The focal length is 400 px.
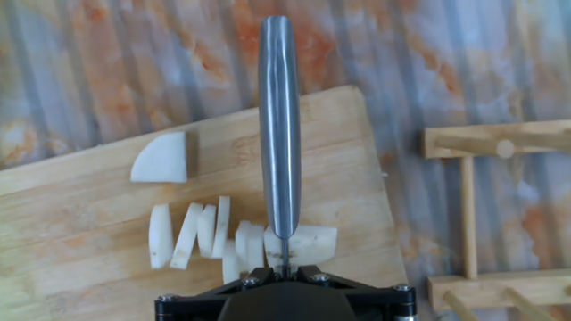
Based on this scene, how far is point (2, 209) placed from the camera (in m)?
0.300

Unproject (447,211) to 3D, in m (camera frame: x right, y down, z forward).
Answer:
(0.120, 0.034, 0.305)

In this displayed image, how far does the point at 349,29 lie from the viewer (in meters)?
0.298

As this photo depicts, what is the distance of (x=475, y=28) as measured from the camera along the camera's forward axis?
295 mm

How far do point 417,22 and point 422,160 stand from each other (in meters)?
0.101

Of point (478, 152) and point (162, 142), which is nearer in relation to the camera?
point (478, 152)

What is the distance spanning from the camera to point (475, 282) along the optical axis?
0.297m

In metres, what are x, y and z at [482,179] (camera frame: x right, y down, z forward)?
(0.145, 0.010, 0.303)

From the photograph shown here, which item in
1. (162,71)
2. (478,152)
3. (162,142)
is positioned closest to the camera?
(478,152)

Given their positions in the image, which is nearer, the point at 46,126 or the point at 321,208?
the point at 321,208

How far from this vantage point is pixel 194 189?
294mm

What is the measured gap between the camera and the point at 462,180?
0.297 metres

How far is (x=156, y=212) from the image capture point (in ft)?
0.925

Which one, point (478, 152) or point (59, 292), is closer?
point (478, 152)

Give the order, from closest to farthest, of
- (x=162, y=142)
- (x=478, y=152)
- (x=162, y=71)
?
(x=478, y=152) → (x=162, y=142) → (x=162, y=71)

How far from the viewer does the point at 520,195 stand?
303mm

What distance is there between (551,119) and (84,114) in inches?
13.81

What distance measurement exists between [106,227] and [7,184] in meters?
0.081

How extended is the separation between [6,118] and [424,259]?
340 mm

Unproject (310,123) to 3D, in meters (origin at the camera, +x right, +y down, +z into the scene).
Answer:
(0.015, -0.031, 0.287)

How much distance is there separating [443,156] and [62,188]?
0.279 m

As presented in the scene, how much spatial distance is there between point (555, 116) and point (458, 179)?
8.4cm

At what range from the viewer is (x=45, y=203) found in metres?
0.299
